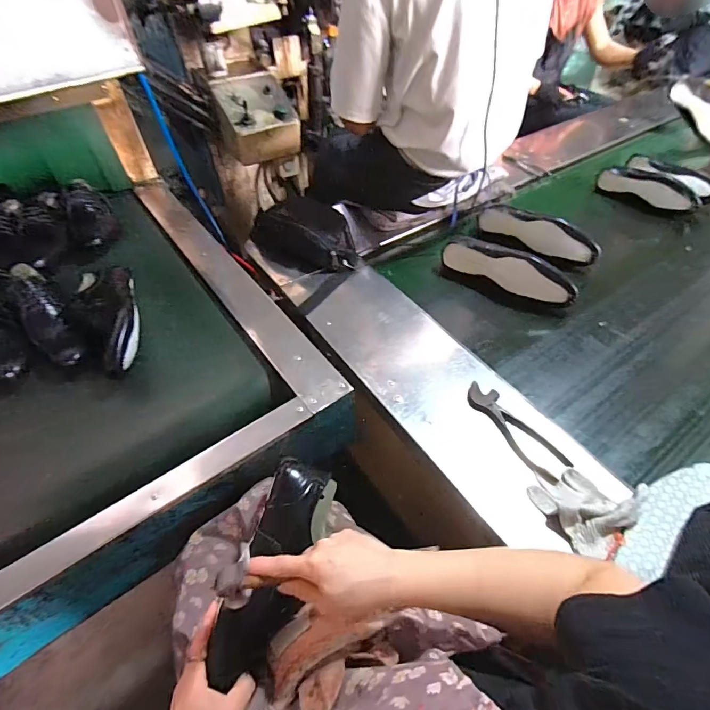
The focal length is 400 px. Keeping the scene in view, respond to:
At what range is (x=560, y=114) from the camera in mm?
1887

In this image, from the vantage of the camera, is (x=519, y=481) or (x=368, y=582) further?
(x=519, y=481)

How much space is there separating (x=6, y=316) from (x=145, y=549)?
1.814ft

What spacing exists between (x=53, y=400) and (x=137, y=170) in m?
0.77

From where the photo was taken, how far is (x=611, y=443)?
646 millimetres

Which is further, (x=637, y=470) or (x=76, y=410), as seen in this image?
(x=76, y=410)

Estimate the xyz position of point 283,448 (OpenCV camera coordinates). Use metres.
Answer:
(-0.113, 0.150, 0.656)

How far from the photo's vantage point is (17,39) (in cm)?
65.8

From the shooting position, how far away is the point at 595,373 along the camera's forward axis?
29.72 inches

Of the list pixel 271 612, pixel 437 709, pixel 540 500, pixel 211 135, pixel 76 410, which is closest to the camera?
pixel 437 709

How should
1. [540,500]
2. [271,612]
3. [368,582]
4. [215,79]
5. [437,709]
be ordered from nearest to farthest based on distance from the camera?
[437,709] < [368,582] < [271,612] < [540,500] < [215,79]

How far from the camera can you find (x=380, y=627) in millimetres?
471

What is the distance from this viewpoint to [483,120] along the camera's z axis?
816 mm

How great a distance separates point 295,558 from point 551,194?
4.429ft

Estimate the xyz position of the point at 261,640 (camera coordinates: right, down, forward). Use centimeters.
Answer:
(-11.0, 34.2, 48.9)

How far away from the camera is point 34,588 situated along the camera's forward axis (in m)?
0.54

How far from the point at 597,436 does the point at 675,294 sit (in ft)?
1.57

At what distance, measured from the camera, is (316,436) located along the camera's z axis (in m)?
0.67

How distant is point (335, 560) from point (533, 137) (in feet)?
7.72

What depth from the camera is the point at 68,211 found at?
3.403ft

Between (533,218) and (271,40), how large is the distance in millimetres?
1404

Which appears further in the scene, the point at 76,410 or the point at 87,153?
the point at 87,153

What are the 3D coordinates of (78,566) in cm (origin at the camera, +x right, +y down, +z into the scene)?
(-37.8, 29.1, 57.4)
